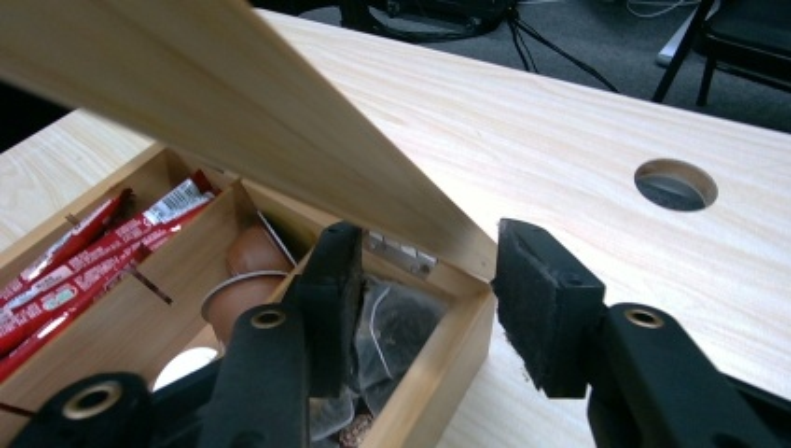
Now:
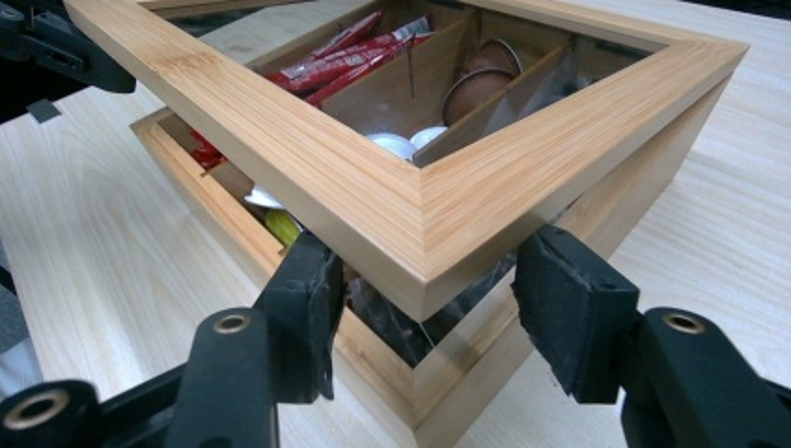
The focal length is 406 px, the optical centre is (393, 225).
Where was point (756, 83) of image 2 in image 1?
[585, 190]
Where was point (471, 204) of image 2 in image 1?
out of view
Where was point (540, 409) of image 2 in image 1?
out of view
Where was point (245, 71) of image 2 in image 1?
out of view
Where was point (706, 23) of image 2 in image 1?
[541, 103]
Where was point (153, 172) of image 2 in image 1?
out of view
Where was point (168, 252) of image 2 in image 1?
out of view
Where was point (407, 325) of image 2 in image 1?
out of view
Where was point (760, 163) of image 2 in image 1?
hidden
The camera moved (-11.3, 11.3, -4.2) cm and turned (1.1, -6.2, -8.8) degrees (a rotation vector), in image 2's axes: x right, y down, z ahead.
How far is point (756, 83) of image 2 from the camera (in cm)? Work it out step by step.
In image 1: (585, 190)
Lens distortion: small
With the camera's turn undone = (585, 190) rotated by (-1.1, 6.2, 8.8) degrees = (644, 231)
Shift in y = 231 - 83 = 148 px
Pixels from centre = 231 - 225 = 6 px
Depth = (focal length * move down - pixels from centre * move ahead) / shift = (406 * 11.3 - 6 * (-4.2)) / 148 = (4587.8 - (-25.2)) / 148 = 4613 / 148 = 31.2 cm
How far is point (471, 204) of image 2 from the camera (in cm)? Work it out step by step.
In image 1: out of view, so can't triangulate
Estimated depth: about 8.4 cm
